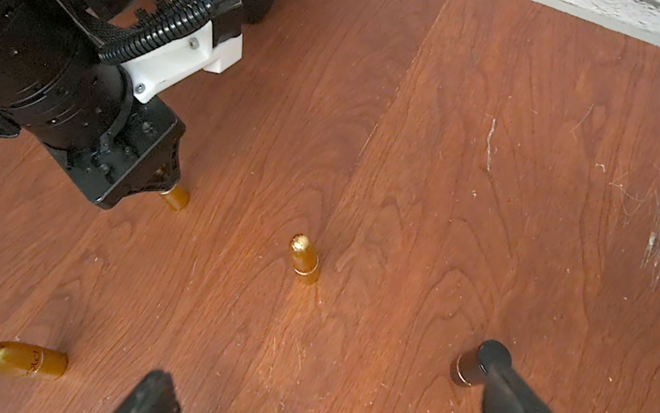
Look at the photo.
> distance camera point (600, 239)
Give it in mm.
Close to 387 millimetres.
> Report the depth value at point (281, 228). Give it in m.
Maybe 0.402 metres.
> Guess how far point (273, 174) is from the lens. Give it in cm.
Around 42.1 centimetres.
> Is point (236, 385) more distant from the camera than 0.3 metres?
yes
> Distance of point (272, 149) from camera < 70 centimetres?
yes
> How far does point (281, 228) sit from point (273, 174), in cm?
~4.9 centimetres
